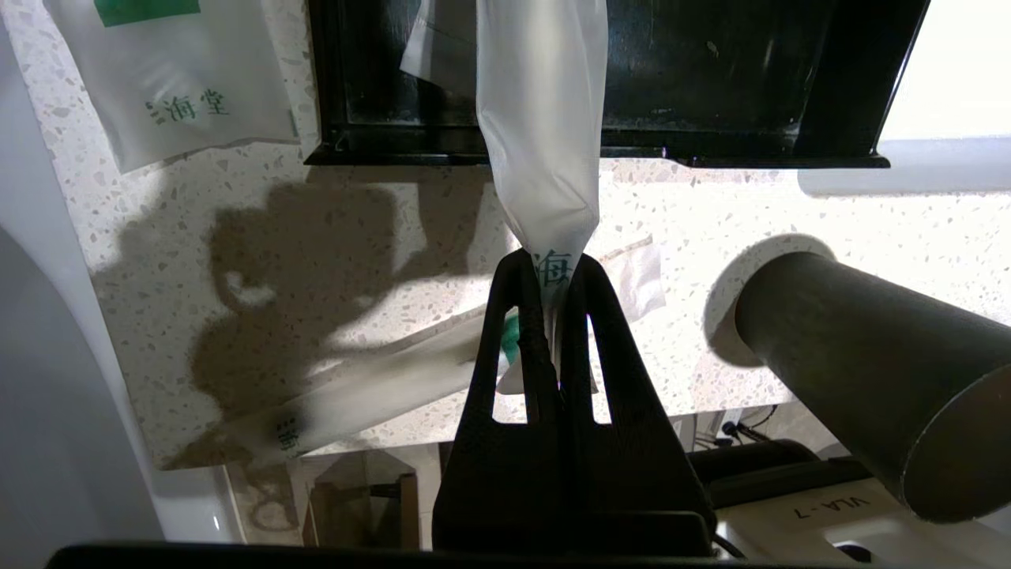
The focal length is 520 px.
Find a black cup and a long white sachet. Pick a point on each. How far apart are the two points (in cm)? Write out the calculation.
Black cup: at (869, 372), depth ~ 19.1 cm
Long white sachet: at (542, 134), depth ~ 11.6 cm
Gap in the image plane ~ 14.4 cm
Depth gap = 19.1 - 11.6 = 7.5 cm
Straight-line distance = sqrt(gap in the image plane**2 + depth gap**2) = sqrt(14.4**2 + 7.5**2) = 16.2 cm
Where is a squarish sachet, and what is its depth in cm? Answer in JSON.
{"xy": [174, 80], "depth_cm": 16.9}
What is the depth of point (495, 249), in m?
0.235
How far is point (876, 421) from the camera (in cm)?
18.5
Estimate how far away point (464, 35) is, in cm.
18.6
